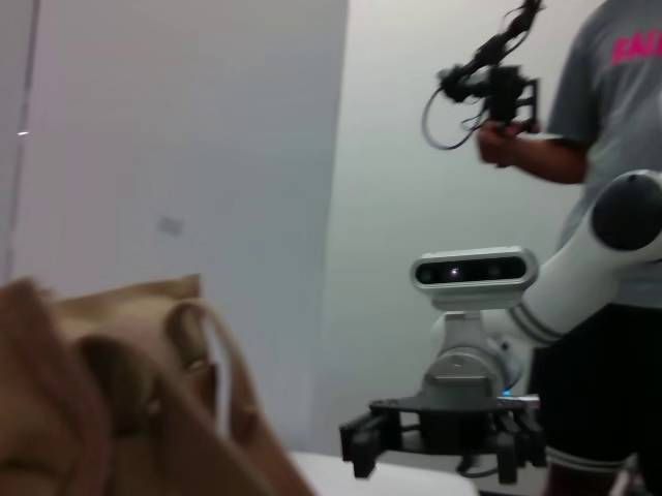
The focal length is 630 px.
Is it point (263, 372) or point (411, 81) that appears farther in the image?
point (411, 81)

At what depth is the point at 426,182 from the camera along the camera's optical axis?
1.753 metres

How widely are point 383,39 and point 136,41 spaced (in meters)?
1.053

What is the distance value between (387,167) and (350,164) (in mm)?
104

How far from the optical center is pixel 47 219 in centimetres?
86.0

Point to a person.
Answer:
(611, 124)

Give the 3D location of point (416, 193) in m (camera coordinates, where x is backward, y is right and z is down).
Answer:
(-1.755, 0.257, -0.159)

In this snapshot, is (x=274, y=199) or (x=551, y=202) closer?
(x=274, y=199)

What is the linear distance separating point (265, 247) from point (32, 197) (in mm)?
322

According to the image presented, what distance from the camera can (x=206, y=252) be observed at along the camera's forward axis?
0.849 m

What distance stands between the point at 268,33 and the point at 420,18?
1047 millimetres

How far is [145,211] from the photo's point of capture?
0.852m

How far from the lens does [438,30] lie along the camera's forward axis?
1761mm

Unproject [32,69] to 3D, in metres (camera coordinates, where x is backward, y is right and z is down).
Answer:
(-0.859, -0.393, -0.245)

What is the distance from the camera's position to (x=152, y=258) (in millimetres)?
853

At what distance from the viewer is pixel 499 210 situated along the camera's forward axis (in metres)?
1.736

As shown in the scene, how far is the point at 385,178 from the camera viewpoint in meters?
1.761
